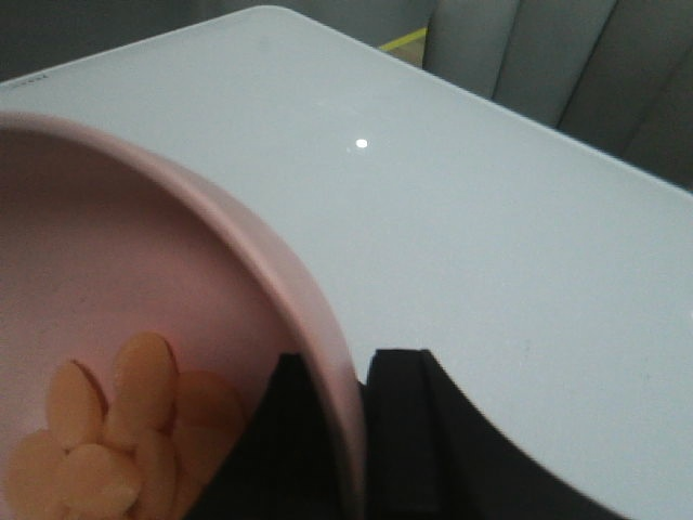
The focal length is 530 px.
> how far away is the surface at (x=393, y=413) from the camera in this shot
0.095 m
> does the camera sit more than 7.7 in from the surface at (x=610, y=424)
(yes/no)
yes
